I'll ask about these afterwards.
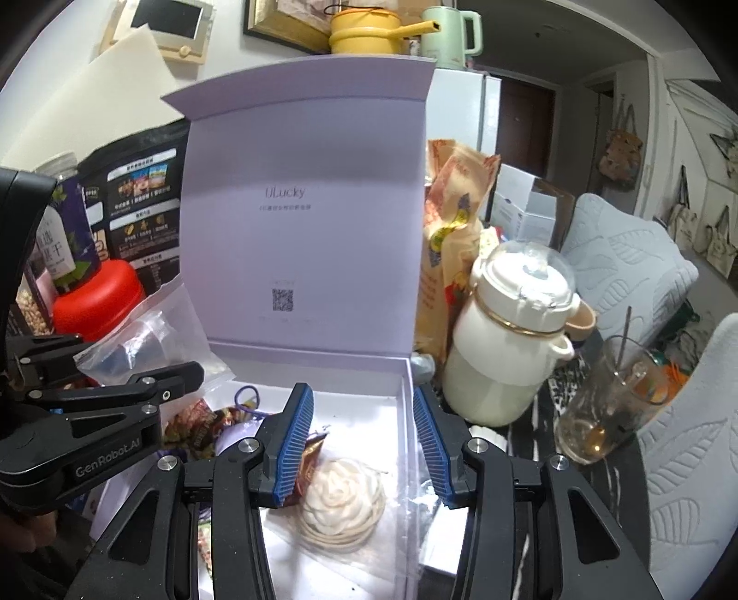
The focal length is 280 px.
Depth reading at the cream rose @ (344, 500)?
Somewhere near 15.7 cm.
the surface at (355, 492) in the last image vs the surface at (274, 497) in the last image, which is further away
That's the surface at (355, 492) in the last image.
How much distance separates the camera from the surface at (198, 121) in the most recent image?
It's about 19.3 cm away.
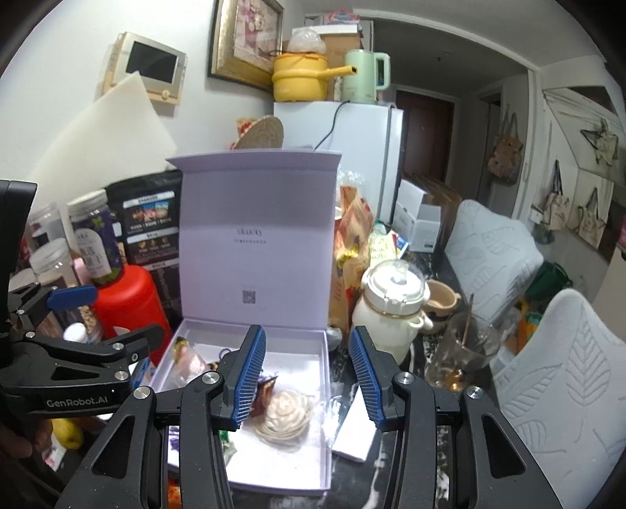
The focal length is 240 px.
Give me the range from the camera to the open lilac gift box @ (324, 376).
Depth: 29.0 cm.
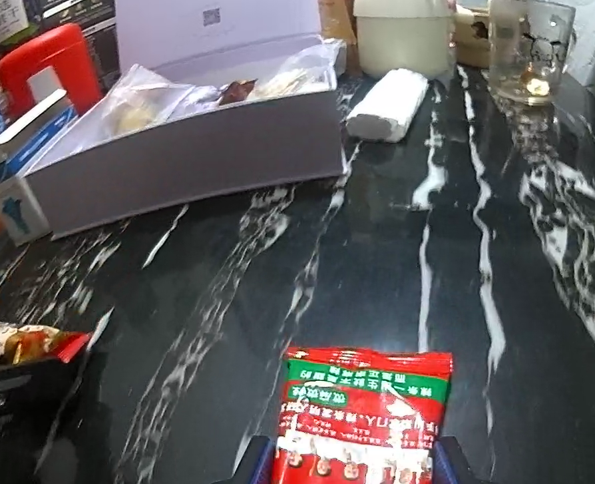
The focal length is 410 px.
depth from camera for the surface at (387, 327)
Around 15.9 cm.
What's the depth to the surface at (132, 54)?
Depth: 41.0 cm.
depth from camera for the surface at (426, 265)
The camera is 18.3 cm from the surface at (426, 265).
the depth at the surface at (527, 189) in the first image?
50.2 cm, roughly.
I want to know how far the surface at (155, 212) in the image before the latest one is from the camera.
30.2 cm or so.
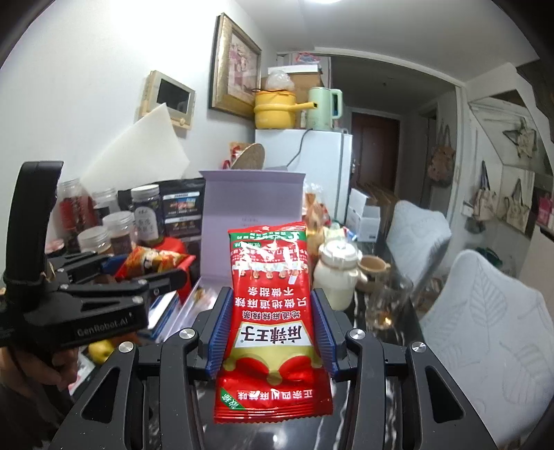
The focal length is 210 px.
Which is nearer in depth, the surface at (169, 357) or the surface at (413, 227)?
The surface at (169, 357) is nearer the lens.
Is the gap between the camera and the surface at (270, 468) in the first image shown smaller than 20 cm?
yes
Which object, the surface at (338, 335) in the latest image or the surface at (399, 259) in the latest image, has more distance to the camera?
The surface at (399, 259) in the latest image is the farther one.
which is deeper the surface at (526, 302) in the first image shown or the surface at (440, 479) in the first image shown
My answer is the surface at (526, 302) in the first image shown.
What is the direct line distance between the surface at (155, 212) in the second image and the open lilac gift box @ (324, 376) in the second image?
Close to 33.4 cm.
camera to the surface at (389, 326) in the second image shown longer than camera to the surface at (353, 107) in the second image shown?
no
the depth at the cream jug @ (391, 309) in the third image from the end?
I'd estimate 27.4 cm.
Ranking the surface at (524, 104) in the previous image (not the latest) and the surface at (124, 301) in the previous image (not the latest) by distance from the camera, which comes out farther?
It would be the surface at (524, 104) in the previous image (not the latest).
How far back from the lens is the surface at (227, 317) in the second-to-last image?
About 17.9 cm.
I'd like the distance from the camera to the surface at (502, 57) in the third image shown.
Approximately 34.0 cm.
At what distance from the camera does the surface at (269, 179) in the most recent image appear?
Somewhere near 45.5 cm.
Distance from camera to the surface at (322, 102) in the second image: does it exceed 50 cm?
yes
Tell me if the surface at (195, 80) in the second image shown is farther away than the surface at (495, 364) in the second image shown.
yes
